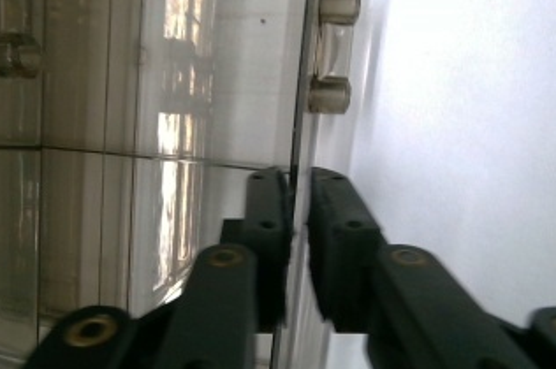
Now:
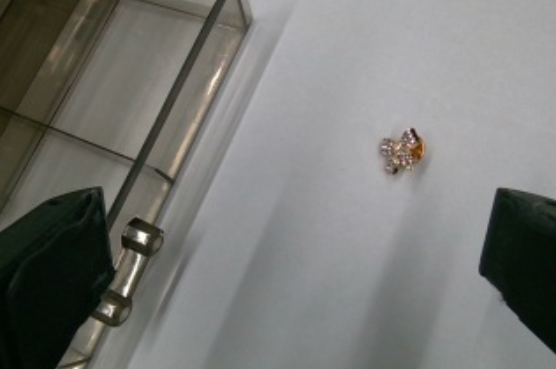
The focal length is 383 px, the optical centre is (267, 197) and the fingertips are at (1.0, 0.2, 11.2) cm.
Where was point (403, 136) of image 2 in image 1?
out of view
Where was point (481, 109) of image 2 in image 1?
out of view
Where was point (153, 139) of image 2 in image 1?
out of view
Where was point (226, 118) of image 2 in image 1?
out of view
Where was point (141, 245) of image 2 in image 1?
[344, 13]
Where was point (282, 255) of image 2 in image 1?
out of view
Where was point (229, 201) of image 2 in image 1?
out of view
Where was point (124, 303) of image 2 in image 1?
[347, 84]
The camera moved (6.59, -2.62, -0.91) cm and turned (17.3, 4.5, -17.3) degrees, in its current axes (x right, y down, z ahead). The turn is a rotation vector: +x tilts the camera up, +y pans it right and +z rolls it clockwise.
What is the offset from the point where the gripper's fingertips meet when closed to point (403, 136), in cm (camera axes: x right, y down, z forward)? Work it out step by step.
Same point in image 1: out of view, so can't triangulate
Depth by eye ≈ 13.3 cm
Right of the camera = (x - centre x) * depth / focal length = (403 - 267) * 13.3 / 383 = 4.7 cm
Down from the camera = (y - centre y) * depth / focal length = (136 - 197) * 13.3 / 383 = -2.1 cm
From the fingertips = (right, down, depth) - fingertips = (4.7, -2.1, 13.3) - (1.0, 0.2, 11.2) = (3.7, -2.3, 2.1) cm
Between the fingers? no
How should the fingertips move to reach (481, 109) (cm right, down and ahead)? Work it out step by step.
Same point in image 1: out of view, so can't triangulate
Depth by eye ≈ 13.9 cm
Right of the camera = (x - centre x) * depth / focal length = (481 - 267) * 13.9 / 383 = 7.8 cm
Down from the camera = (y - centre y) * depth / focal length = (109 - 197) * 13.9 / 383 = -3.2 cm
From the fingertips = (right, down, depth) - fingertips = (7.8, -3.2, 13.9) - (1.0, 0.2, 11.2) = (6.8, -3.4, 2.7) cm
Between the fingers? no
